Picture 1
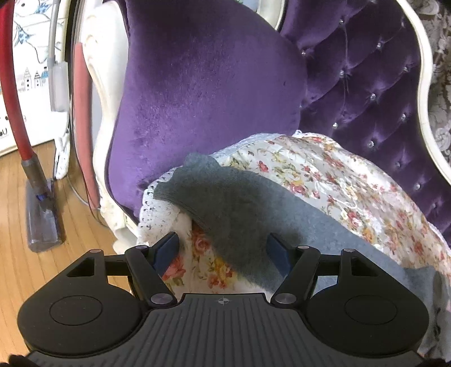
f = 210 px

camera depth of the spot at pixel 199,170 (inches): 7.4
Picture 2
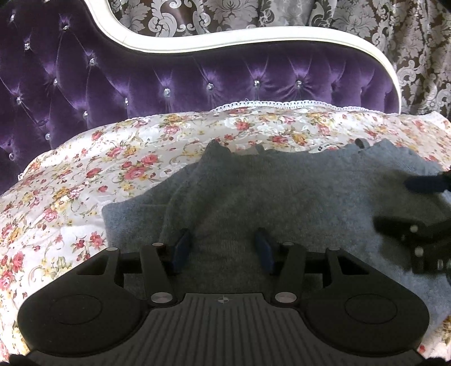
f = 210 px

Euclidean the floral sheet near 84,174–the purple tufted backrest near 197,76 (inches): 11.4
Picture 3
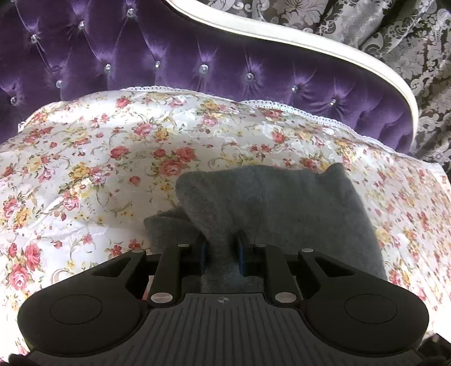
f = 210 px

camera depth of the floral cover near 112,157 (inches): 8.8
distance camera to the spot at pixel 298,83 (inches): 14.4
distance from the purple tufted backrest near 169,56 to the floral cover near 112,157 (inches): 9.1
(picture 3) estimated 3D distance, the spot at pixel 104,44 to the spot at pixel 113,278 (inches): 15.6
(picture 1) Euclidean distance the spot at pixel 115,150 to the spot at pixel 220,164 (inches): 4.3
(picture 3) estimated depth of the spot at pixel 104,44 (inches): 10.4
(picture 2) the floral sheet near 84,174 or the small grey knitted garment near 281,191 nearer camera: small grey knitted garment
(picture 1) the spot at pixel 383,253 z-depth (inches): 8.4
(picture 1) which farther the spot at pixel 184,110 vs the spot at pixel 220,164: spot at pixel 220,164
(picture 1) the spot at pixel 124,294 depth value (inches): 2.3
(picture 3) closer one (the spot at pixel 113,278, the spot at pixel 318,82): spot at pixel 113,278
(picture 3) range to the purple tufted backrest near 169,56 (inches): 12.7
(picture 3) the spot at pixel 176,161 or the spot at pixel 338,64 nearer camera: spot at pixel 176,161
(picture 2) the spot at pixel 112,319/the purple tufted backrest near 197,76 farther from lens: purple tufted backrest near 197,76
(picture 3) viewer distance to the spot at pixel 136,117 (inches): 10.6
